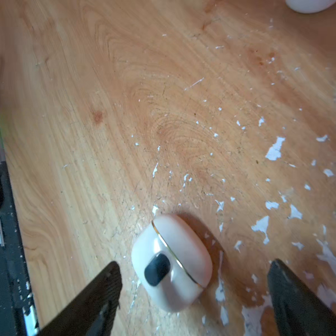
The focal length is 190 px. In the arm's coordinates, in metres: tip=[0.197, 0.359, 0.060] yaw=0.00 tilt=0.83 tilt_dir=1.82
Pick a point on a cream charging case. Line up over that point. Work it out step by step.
Cream charging case: pixel (171, 265)
Where the gripper would land: (204, 262)
Error right in the image ≈ -0.020 m
Error up in the image ≈ -0.001 m
Image right, in the arm's axes = (cos(yaw), sin(yaw)) = (cos(0.00), sin(0.00)) = (1.000, 0.000)
Image up, in the arm's axes = (-sin(yaw), cos(yaw)) = (0.000, 1.000)
Move = error right × image right + error up × image up = -0.020 × (1.000, 0.000) + (-0.001) × (0.000, 1.000) = (-0.020, -0.001) m
Target = tip + move = (0.197, 0.359) + (-0.020, -0.001) = (0.177, 0.358) m
Length of the move = √((-0.020)² + (-0.001)²) = 0.02002 m
Lined up already (within 0.02 m)? 0.02002 ≥ 0.02, so no
